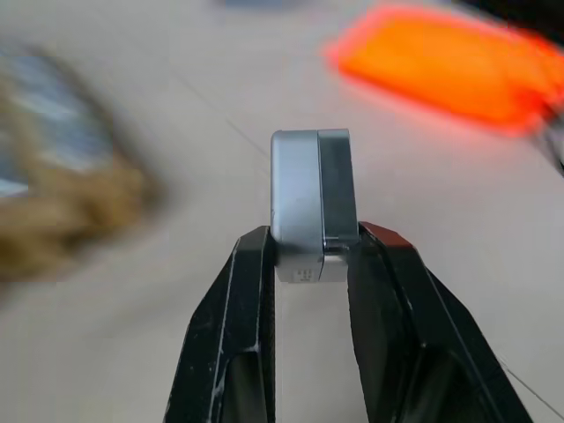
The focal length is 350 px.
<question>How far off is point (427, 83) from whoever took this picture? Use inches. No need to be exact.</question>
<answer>12</answer>
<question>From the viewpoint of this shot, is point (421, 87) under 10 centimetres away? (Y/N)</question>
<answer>N</answer>
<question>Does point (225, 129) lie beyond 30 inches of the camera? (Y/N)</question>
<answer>N</answer>
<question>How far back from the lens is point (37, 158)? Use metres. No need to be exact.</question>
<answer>0.20</answer>
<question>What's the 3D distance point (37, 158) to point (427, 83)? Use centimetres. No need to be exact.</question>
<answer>30</answer>
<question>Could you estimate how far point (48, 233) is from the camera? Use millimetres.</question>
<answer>175</answer>
